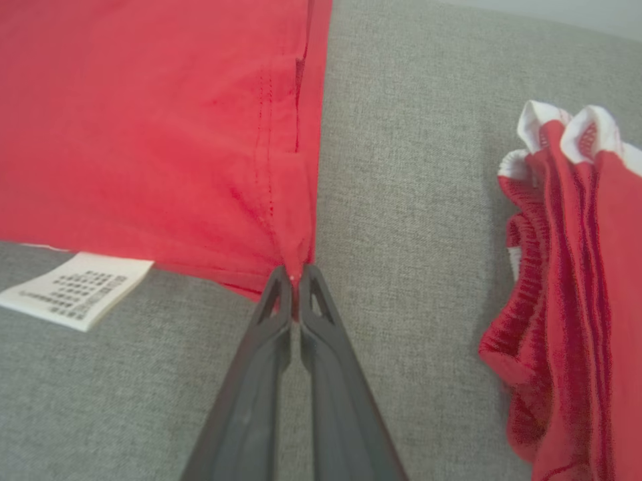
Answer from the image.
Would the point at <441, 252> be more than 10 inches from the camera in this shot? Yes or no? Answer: No
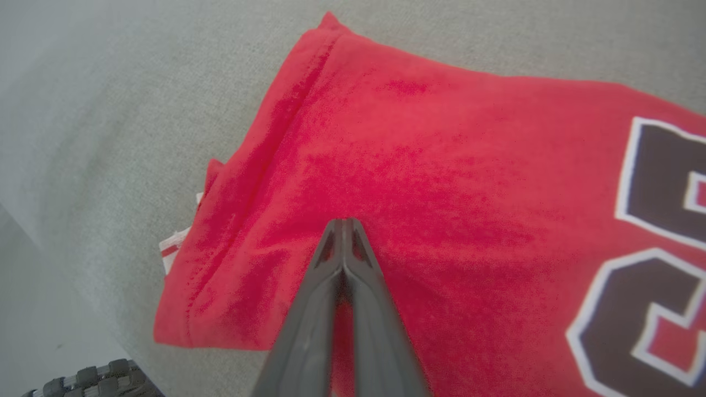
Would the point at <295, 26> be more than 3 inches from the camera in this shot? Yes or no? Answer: Yes
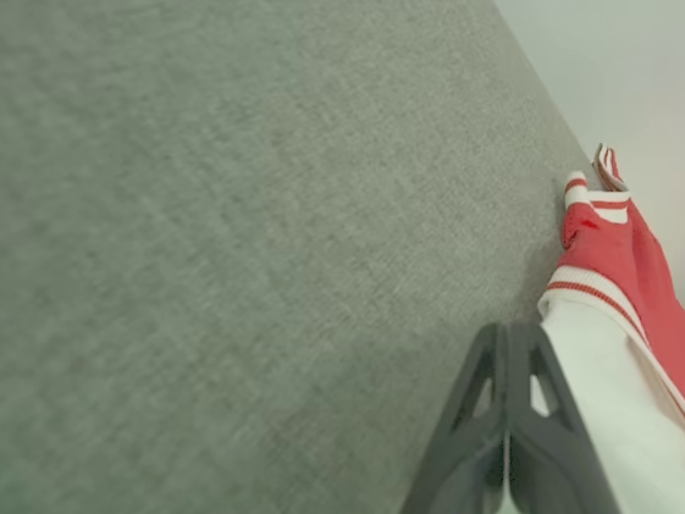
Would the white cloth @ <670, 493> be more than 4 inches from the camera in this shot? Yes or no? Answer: Yes
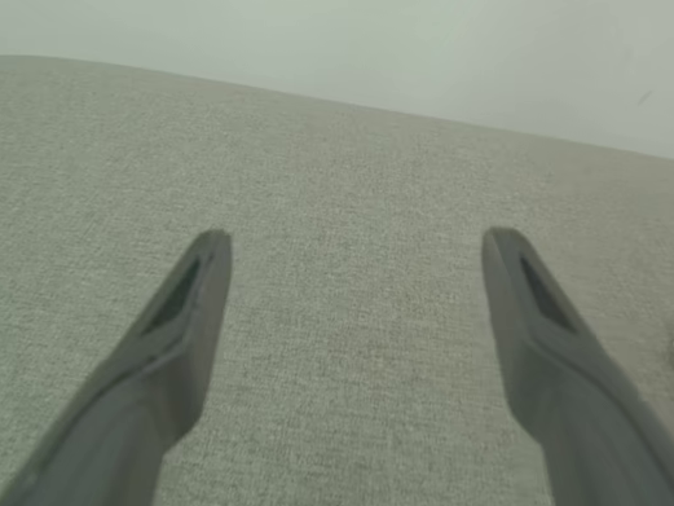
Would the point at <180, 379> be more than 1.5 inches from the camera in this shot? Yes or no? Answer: Yes
